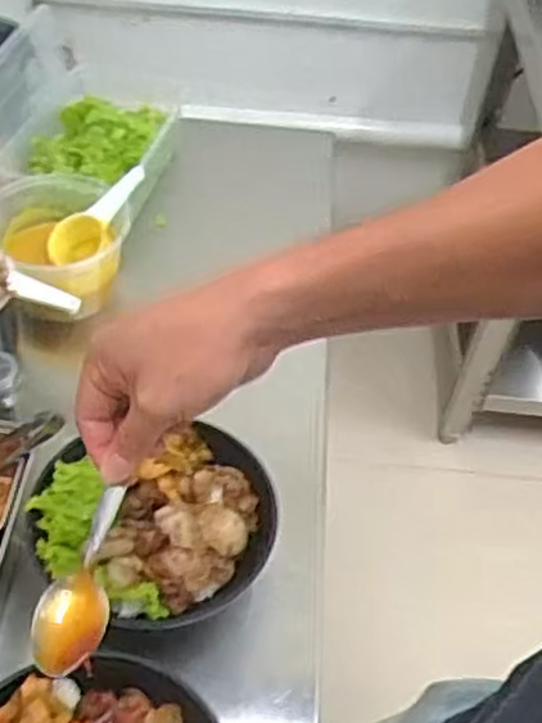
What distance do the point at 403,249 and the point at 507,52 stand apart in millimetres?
1415

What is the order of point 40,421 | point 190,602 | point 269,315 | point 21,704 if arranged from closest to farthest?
point 269,315
point 21,704
point 190,602
point 40,421

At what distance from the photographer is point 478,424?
5.493ft

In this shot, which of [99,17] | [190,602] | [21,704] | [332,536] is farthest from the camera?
[332,536]

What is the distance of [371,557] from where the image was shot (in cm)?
176.0

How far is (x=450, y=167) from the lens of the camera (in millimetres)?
1764

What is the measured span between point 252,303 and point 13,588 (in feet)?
1.10

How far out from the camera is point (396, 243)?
0.40m

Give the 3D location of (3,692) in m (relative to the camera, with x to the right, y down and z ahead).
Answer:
(-0.164, 0.203, 0.485)

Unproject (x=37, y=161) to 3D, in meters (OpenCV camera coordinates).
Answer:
(-0.255, -0.218, 0.897)

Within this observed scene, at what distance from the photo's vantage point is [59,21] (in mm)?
1552

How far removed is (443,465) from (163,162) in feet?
3.30

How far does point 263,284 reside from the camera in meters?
0.40

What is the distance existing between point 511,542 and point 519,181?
151.7cm

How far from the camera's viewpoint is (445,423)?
5.464ft

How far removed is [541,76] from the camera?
1673 mm

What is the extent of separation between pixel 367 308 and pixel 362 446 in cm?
126.3

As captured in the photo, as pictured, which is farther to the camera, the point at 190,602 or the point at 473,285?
the point at 190,602

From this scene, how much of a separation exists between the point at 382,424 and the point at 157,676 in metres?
1.18

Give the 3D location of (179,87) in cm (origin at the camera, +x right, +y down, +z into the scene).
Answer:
(-18.6, -55.1, 167.3)

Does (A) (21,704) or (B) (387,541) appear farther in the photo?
(B) (387,541)

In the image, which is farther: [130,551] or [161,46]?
[161,46]

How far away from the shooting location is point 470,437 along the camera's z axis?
1.68 meters
